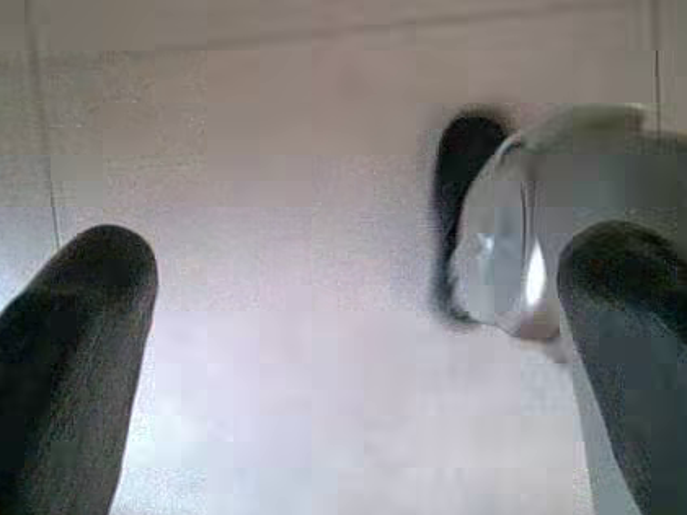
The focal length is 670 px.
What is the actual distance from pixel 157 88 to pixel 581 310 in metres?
0.551

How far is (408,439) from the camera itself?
64.8 cm

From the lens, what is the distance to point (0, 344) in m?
0.067

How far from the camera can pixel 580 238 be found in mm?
104

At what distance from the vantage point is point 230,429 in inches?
25.47

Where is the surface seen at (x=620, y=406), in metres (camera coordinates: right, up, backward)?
(0.036, -0.019, -0.088)

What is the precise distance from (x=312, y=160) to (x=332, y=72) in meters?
0.080

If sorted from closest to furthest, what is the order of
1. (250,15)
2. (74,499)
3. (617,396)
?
(74,499) < (617,396) < (250,15)

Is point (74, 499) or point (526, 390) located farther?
point (526, 390)

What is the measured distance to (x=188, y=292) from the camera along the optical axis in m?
0.621

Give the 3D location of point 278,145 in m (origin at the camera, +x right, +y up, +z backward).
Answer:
(-0.059, 0.101, -0.594)

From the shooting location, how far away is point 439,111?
58.6cm

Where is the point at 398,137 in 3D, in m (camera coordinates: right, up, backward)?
(0.049, 0.107, -0.591)

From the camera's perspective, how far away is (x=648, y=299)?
8.2 centimetres

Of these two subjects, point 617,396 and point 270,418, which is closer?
point 617,396

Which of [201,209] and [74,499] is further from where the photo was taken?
[201,209]

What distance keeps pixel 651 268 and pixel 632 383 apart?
0.59 inches

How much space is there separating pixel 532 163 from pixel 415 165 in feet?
1.037

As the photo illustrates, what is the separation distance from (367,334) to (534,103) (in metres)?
0.257

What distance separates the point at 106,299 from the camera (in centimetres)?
7.8

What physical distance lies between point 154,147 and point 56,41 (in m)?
0.129

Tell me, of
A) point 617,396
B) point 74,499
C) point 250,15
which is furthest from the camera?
point 250,15

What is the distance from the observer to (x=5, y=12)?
0.577m
